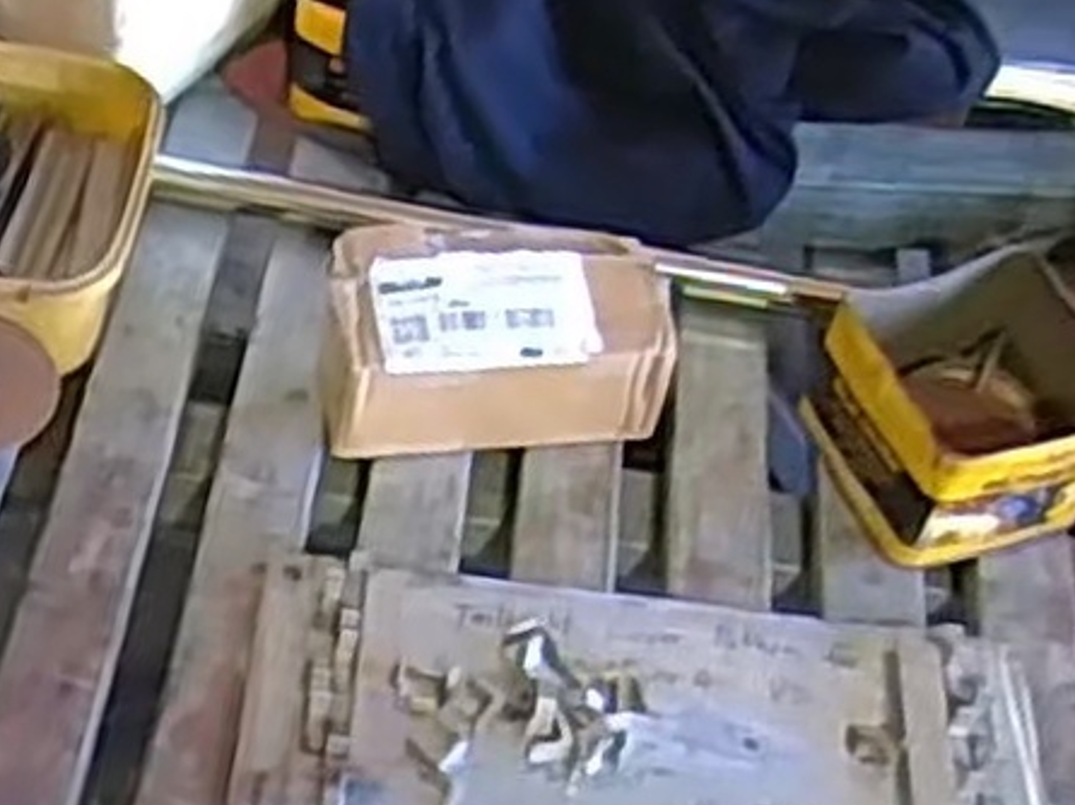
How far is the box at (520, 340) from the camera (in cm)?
91.7
